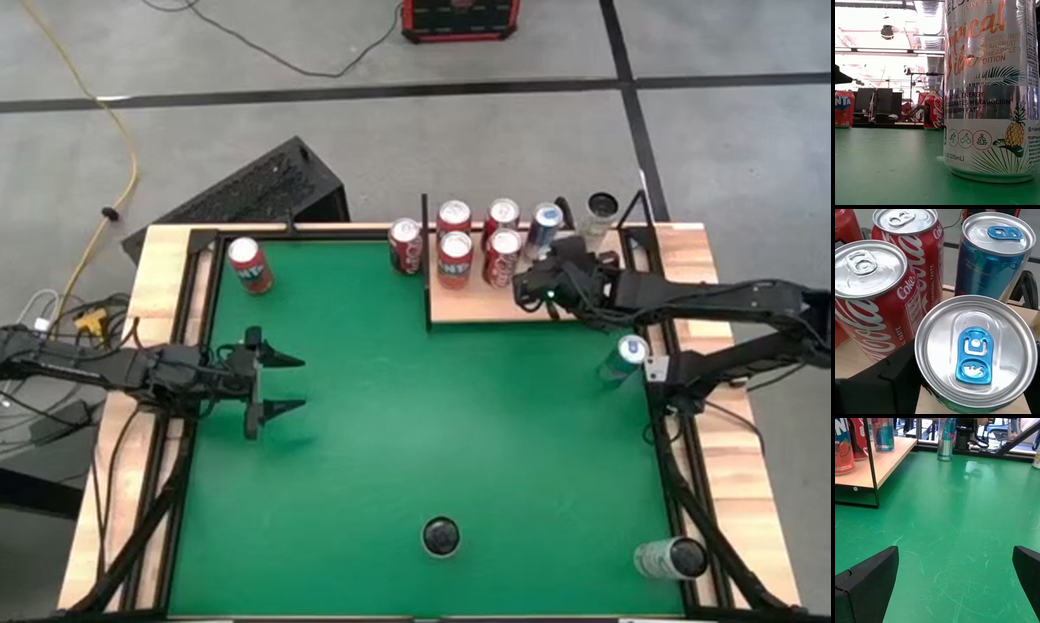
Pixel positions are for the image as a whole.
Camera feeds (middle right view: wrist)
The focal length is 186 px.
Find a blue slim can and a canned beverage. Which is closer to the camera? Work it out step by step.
Blue slim can: at (996, 255), depth: about 11.8 cm
Canned beverage: at (975, 351), depth: about 7.9 cm
Depths: 7.9 < 11.8
Answer: canned beverage
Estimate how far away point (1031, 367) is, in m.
0.07
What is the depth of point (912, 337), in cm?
15.3
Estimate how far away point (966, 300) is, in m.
0.09
